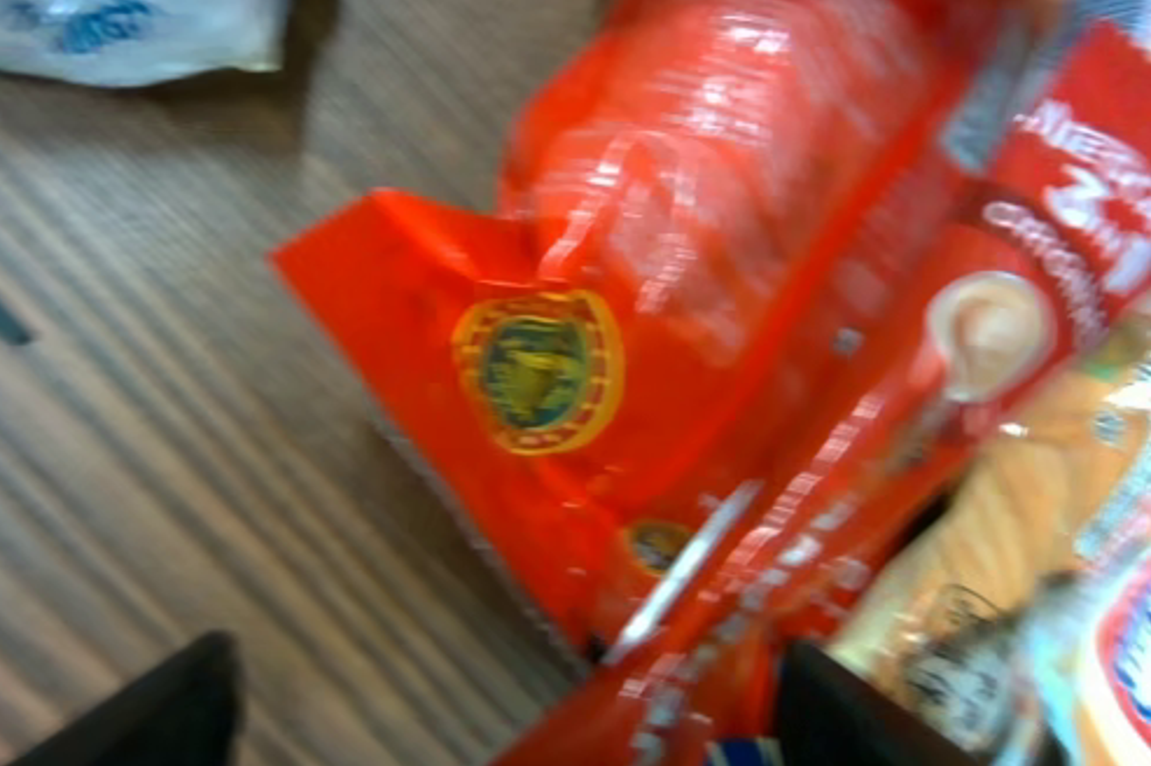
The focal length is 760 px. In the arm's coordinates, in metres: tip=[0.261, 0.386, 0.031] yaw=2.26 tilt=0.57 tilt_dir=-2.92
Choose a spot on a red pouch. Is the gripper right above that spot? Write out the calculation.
Red pouch: pixel (1121, 173)
Where the gripper would land: (442, 606)
Offset right in the image ≈ 0.078 m
Offset up in the image ≈ 0.064 m
Image right, in the arm's axes = (cos(yaw), sin(yaw)) = (cos(2.26), sin(2.26)) = (-0.636, 0.772)
Image up, in the arm's axes = (-sin(yaw), cos(yaw)) = (-0.772, -0.636)
Move = offset right * image right + offset up * image up = 0.078 * (-0.636, 0.772) + 0.064 * (-0.772, -0.636) = (-0.099, 0.020) m
New position = tip + move = (0.261, 0.386) + (-0.099, 0.020) = (0.162, 0.406) m
Distance to move = sqrt((-0.099)^2 + 0.020^2) = 0.101 m
Lined up (within 0.02 m)? 0.101 >= 0.02, so no
